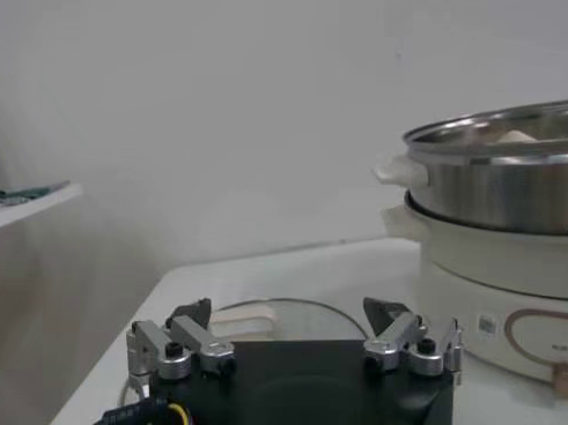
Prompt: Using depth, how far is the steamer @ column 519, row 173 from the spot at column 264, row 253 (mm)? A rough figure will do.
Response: 534 mm

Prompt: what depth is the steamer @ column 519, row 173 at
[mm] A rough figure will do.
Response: 295 mm

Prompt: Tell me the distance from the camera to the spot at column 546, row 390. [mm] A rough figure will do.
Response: 340 mm

